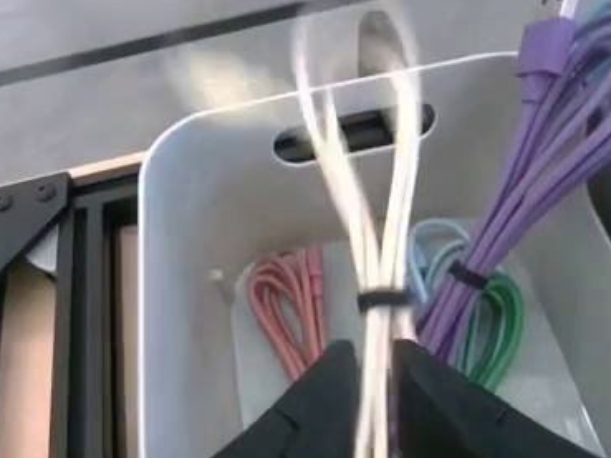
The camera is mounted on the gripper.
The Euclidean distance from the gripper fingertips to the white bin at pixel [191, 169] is 0.104 m.
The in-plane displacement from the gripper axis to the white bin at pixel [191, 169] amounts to 0.056 m left and 0.027 m up.
